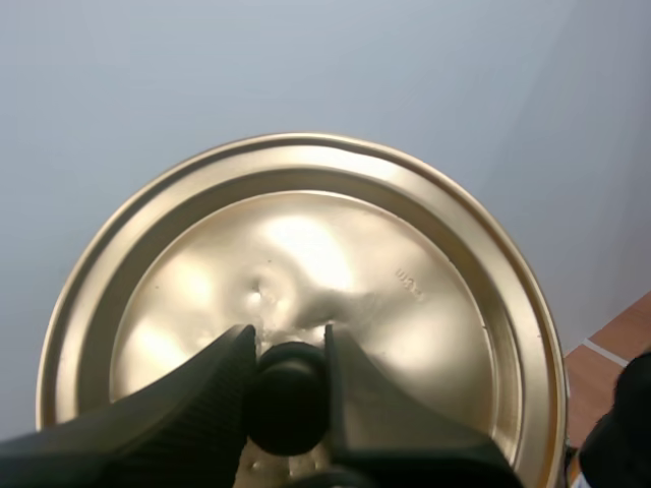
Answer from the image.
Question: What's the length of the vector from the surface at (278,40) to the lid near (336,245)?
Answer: roughly 0.275m

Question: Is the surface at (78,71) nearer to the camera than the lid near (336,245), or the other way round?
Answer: the lid near (336,245)

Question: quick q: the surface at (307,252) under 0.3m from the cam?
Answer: yes

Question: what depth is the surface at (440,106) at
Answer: roughly 0.425m

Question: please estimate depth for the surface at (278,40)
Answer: roughly 0.344m

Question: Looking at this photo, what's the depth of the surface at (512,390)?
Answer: roughly 0.126m

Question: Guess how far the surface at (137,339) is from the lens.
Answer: roughly 0.141m

